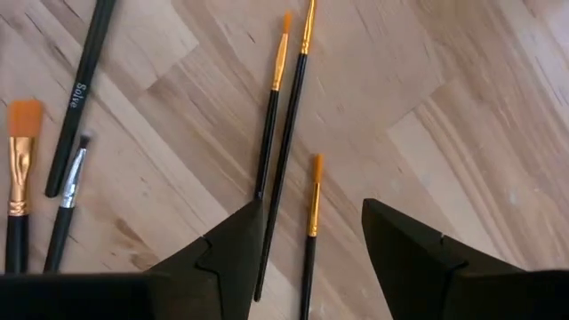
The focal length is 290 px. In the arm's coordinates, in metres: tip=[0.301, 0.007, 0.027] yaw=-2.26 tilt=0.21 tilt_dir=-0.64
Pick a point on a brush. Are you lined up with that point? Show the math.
Brush: pixel (24, 110)
Spot straight below the gripper: (311, 184)
Offset right in the picture ≈ -0.140 m
Offset up in the picture ≈ 0.038 m
Picture right, in the arm's axes = (cos(yaw), sin(yaw)) = (cos(-2.26), sin(-2.26)) = (-0.636, -0.772)
Picture up, in the arm's axes = (-sin(yaw), cos(yaw)) = (0.772, -0.636)
Move = offset right × picture right + offset up × picture up = -0.140 × (-0.636, -0.772) + 0.038 × (0.772, -0.636) = (0.118, 0.084) m
Target = tip + move = (0.301, 0.007) + (0.118, 0.084) = (0.419, 0.091) m
Distance to move = √(0.118² + 0.084²) = 0.145 m
Lined up (within 0.02 m)? 0.145 ≥ 0.02, so no
